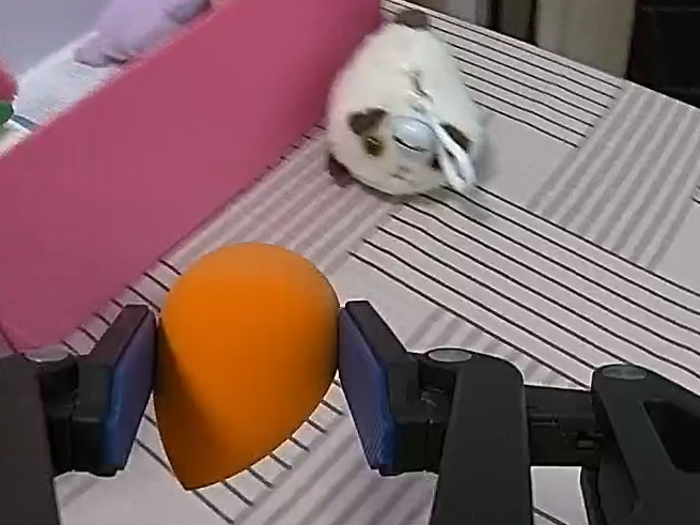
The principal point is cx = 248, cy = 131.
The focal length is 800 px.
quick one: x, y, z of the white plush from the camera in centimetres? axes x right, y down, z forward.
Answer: (7.0, -2.5, 35.9)
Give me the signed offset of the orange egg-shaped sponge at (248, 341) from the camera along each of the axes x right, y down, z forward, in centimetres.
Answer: (0.1, 3.7, 15.0)
